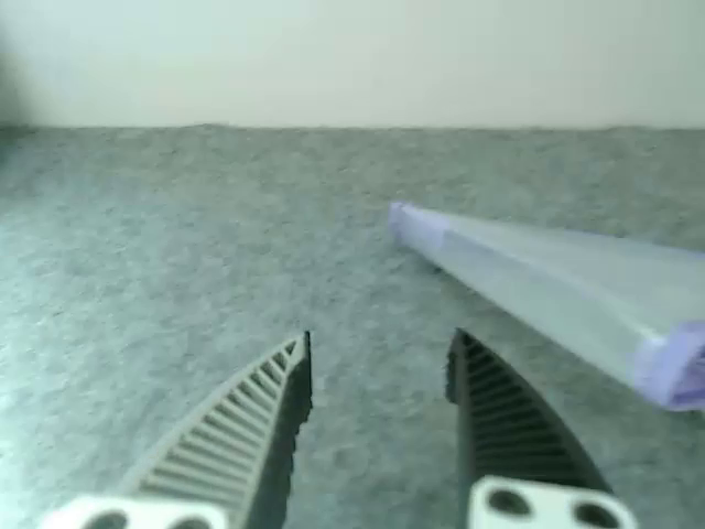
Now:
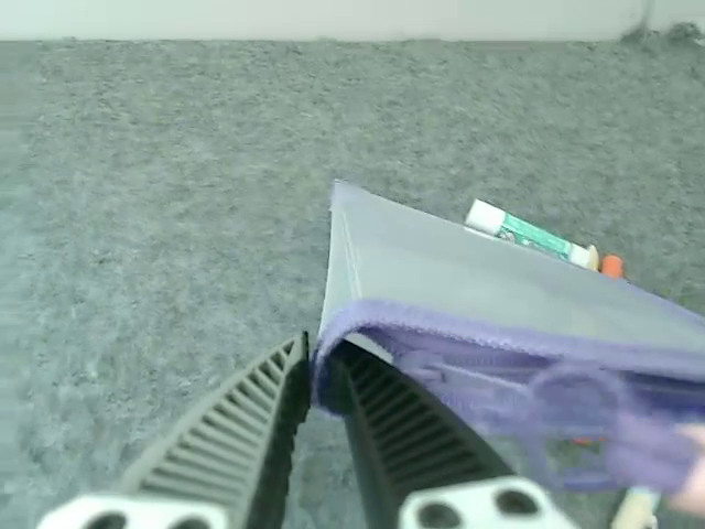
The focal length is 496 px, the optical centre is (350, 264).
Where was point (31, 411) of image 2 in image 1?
hidden
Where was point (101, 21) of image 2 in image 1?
[341, 116]
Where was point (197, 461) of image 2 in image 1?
on the gripper
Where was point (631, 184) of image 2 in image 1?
out of view
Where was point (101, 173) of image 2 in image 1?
[335, 232]
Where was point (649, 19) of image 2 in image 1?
out of view
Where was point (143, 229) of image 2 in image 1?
[365, 278]
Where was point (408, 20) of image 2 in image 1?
[607, 113]
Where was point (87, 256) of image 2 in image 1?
[323, 294]
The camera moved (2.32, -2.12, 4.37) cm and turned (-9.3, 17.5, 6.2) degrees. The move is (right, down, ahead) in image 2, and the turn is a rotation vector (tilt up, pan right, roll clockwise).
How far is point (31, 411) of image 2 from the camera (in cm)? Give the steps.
Match in image 1: hidden, so can't triangulate
Estimated depth ≈ 21.6 cm
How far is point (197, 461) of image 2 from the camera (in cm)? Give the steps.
Match in image 1: it moves with the camera, so can't triangulate
Estimated depth ≈ 8.7 cm
